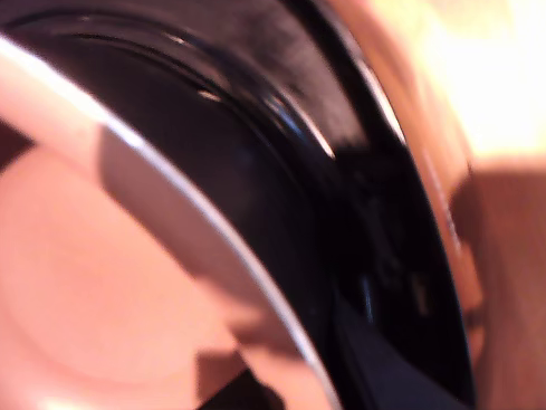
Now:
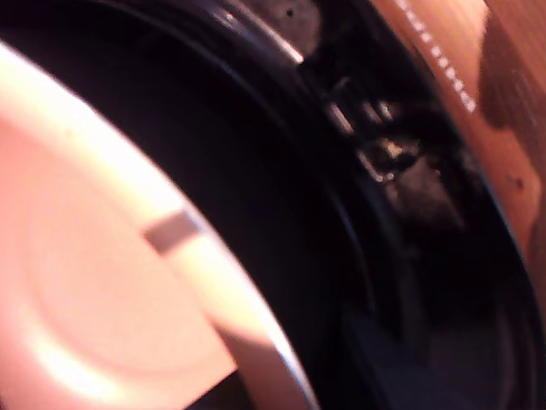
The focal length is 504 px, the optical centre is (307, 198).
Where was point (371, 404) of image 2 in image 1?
on the gripper
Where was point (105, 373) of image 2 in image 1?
[51, 368]
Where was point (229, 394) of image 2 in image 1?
on the gripper
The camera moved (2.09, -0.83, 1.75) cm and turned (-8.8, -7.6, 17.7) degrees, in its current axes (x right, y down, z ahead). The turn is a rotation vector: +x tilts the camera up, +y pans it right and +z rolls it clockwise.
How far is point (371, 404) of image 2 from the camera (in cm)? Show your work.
In image 1: it moves with the camera, so can't triangulate
Estimated depth ≈ 9.0 cm
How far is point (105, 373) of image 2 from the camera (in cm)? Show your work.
In image 1: (51, 368)
Lens distortion: small
Without the rotation = (51, 368) rotated by (8.8, 7.6, -17.7) degrees = (184, 333)
Disparity in x = 184 - 105 = 79 px
Pixels from centre = 184 - 307 = -123 px
Depth = (focal length * move right - pixels from centre * move ahead) / disparity = (504 * 2.09 - (-123) * 1.75) / 79 = (1053.36 - (-215.25)) / 79 = 1268.61 / 79 = 16.1 cm
